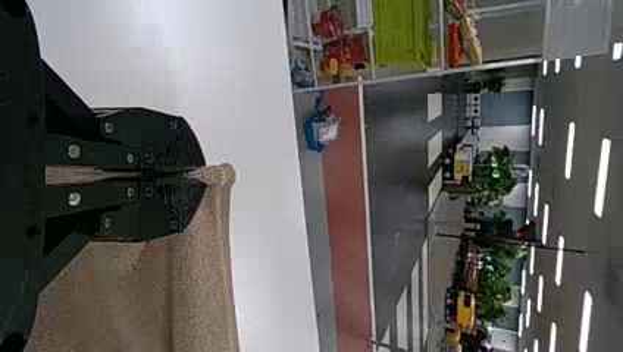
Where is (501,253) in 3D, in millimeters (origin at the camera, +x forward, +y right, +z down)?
(9368, 5641, 2333)

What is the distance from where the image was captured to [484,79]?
11.505 m

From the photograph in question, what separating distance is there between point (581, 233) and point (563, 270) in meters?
1.445

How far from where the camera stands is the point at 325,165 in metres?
2.450

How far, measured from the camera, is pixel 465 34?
114.7 centimetres

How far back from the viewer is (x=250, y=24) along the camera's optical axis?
423 mm

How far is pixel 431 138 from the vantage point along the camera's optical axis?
6525mm

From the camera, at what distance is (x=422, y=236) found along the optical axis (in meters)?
6.008

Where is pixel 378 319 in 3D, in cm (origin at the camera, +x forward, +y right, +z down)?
(367.2, 77.3, 167.8)

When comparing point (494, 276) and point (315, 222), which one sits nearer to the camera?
point (315, 222)

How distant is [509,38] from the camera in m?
1.641

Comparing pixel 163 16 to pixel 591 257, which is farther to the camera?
pixel 591 257

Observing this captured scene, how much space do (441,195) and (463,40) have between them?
7.225 meters

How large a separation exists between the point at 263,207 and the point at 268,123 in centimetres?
12.2

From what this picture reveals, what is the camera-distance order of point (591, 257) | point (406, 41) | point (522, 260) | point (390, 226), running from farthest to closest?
point (522, 260) > point (591, 257) > point (390, 226) > point (406, 41)

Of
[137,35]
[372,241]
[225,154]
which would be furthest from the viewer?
[372,241]

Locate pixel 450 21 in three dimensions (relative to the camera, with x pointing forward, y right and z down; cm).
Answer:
(119.9, 52.7, -58.4)

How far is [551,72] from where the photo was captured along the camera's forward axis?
29.412 ft

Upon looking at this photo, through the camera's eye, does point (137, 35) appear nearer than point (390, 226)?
Yes

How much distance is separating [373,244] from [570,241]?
560.8 cm

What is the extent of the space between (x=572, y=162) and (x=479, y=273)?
170.89 inches

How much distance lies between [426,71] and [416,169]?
4314 millimetres

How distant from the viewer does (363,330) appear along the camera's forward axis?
10.718ft
